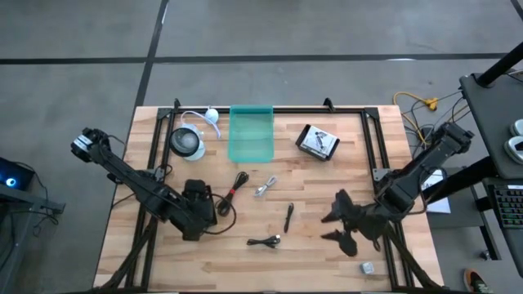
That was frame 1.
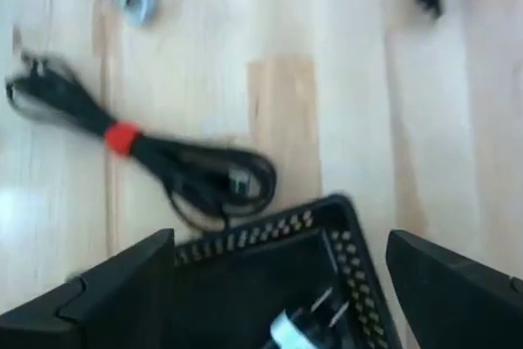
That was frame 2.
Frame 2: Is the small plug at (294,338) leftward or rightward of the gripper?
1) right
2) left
1) right
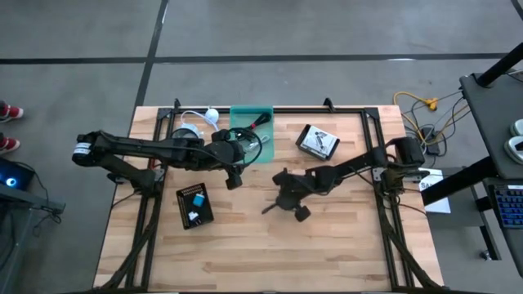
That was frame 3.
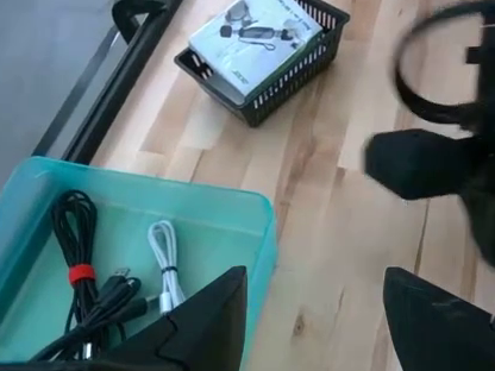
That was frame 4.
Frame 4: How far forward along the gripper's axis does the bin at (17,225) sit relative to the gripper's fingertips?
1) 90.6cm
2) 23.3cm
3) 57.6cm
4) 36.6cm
2) 23.3cm
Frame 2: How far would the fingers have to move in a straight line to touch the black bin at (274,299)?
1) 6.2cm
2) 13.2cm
2) 13.2cm
